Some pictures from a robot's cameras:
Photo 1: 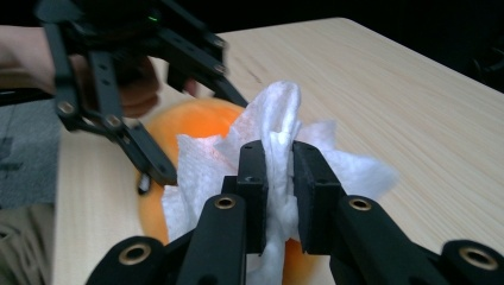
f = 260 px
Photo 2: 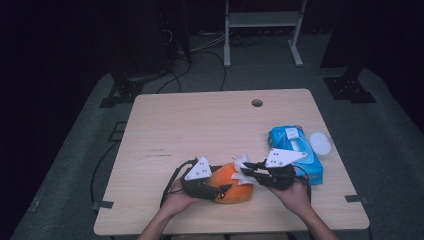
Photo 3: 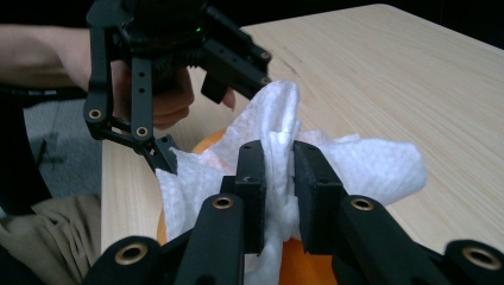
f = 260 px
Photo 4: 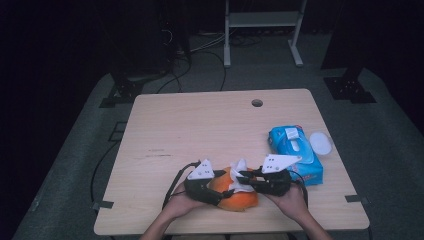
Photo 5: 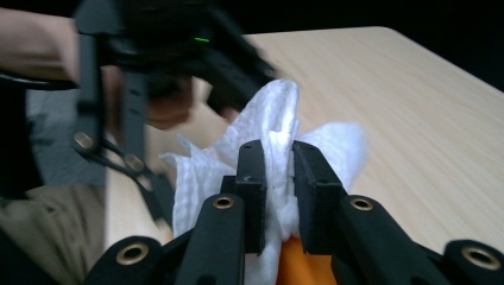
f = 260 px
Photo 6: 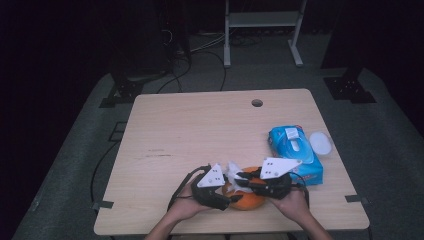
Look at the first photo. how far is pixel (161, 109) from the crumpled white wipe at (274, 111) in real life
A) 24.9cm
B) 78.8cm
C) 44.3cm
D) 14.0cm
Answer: A
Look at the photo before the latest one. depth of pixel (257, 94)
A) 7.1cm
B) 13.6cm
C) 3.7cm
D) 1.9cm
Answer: B
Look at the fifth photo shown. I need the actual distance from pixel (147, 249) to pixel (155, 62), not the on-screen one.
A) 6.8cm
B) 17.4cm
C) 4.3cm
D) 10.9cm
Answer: D
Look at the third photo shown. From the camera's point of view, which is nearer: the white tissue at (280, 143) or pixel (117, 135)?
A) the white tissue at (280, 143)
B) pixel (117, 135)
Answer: A
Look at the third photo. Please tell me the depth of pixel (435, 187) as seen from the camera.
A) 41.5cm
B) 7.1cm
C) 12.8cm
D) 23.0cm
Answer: D
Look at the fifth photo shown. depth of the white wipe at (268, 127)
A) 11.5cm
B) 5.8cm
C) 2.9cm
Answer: A
